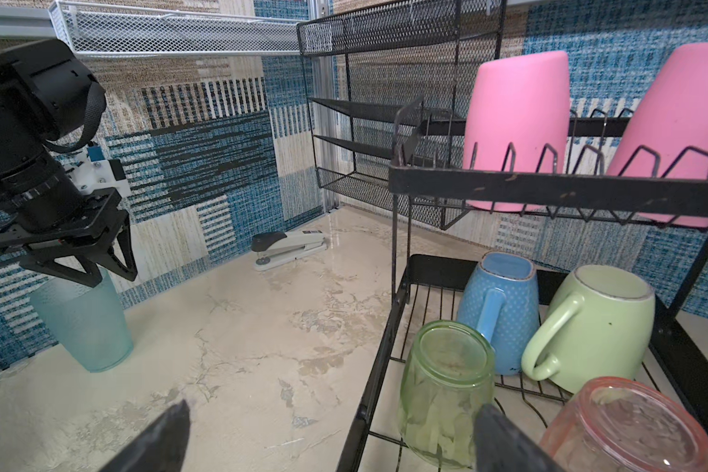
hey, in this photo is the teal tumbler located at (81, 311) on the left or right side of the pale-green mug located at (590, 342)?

left

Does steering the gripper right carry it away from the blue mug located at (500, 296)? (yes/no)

no

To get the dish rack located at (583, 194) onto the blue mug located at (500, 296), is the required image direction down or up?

down

